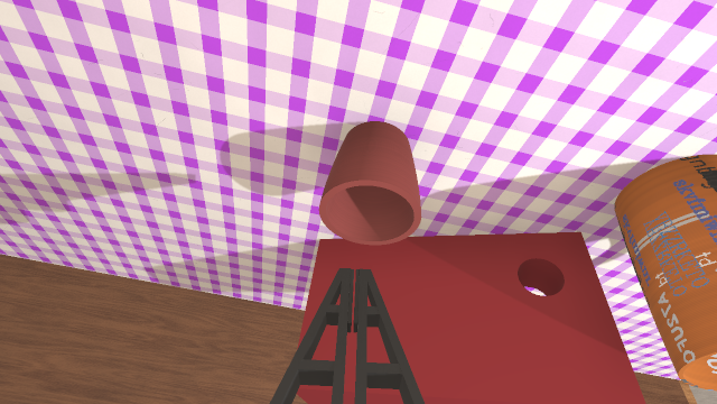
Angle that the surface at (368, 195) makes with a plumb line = 8°
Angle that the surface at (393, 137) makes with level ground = 81°
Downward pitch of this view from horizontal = 41°
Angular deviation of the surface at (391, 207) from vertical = 6°
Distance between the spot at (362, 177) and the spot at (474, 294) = 5 inches
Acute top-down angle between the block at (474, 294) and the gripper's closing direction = 12°
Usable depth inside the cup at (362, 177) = 2 inches
